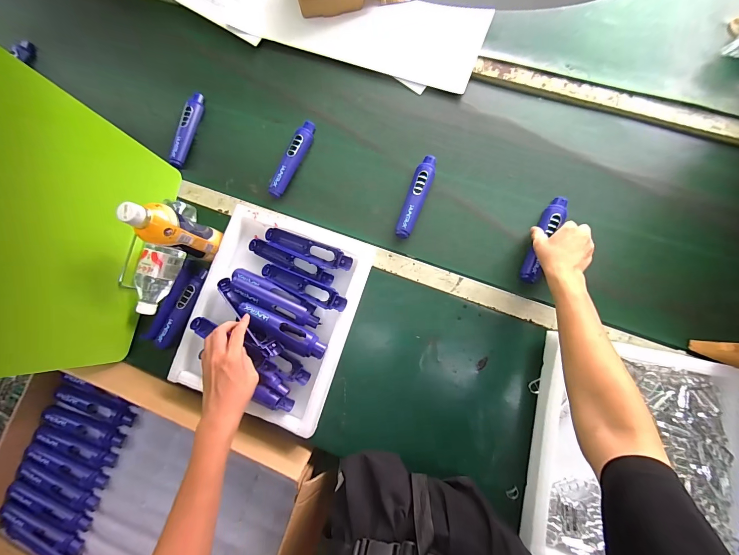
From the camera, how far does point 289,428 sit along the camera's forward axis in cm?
55.3

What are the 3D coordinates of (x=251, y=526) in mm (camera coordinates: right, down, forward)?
(-222, 466, 587)

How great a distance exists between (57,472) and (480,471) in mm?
810

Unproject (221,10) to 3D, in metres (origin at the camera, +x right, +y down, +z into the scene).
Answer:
(-0.343, -0.618, 0.726)

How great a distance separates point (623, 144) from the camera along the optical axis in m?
0.603

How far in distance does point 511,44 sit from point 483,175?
0.285 meters

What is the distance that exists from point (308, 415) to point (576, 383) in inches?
16.34

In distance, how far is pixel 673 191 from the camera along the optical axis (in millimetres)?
590

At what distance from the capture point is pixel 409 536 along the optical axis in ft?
1.305

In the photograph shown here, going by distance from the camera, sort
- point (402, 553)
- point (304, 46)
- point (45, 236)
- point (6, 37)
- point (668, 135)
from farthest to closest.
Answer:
1. point (6, 37)
2. point (304, 46)
3. point (668, 135)
4. point (45, 236)
5. point (402, 553)

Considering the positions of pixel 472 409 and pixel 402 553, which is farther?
pixel 472 409

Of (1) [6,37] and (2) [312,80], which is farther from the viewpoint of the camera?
(1) [6,37]

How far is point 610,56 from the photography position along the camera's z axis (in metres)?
0.621

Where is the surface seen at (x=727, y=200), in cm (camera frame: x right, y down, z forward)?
(62.8, -13.4, 55.0)

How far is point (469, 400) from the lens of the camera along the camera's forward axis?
561mm

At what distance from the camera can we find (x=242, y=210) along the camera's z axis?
0.605 meters

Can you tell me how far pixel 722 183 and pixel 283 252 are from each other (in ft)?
2.652

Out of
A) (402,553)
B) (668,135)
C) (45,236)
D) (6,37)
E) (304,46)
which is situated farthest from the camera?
(6,37)

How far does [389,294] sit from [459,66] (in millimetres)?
500

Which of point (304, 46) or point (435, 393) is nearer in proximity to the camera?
point (435, 393)

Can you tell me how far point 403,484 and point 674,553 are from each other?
30.4 cm

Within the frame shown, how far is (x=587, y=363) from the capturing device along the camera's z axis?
38.2 centimetres

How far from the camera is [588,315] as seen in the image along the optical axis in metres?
0.421
